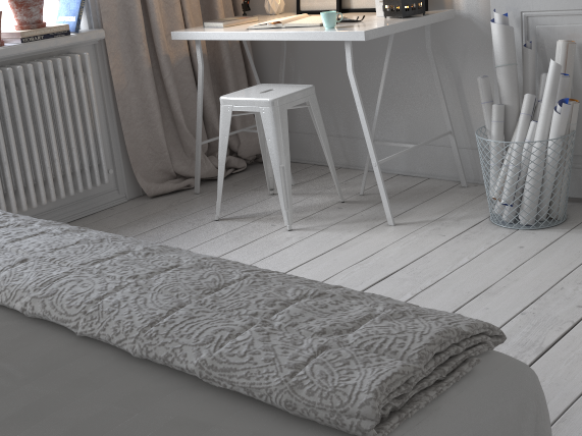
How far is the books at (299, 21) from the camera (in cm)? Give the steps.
Endpoints: (252, 24), (336, 22)
True size: about 36.1 cm
Apparent size = sqrt((336 - 252)^2 + (24 - 22)^2) = 84 px
Focal length: about 900 px
Distance from the camera = focal length * true size / apparent size = 900 * 36.1 / 84 = 386.8 cm
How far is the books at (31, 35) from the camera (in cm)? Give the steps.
Endpoints: (1, 38), (69, 30)
True size: about 29.4 cm
Apparent size = sqrt((69 - 1)^2 + (38 - 30)^2) = 68 px
Distance from the camera = focal length * true size / apparent size = 900 * 29.4 / 68 = 389.1 cm
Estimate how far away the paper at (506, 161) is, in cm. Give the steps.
Endpoints: (518, 132), (491, 202)
True size: about 28.6 cm
Apparent size = sqrt((518 - 491)^2 + (202 - 132)^2) = 75 px
Distance from the camera = focal length * true size / apparent size = 900 * 28.6 / 75 = 343.2 cm
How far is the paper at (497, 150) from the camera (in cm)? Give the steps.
Endpoints: (498, 103), (495, 195)
True size: about 35.8 cm
Apparent size = sqrt((498 - 495)^2 + (195 - 103)^2) = 92 px
Distance from the camera = focal length * true size / apparent size = 900 * 35.8 / 92 = 350.2 cm
